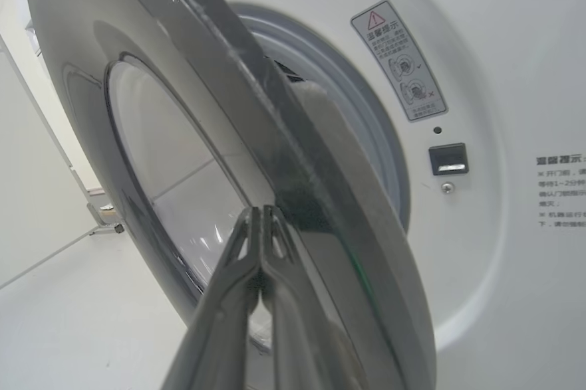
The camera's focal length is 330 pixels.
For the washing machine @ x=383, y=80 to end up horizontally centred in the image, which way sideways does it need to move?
left
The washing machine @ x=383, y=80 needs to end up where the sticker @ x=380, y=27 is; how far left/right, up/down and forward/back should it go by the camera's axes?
left: 8 mm, up: 32 mm and back: 15 mm
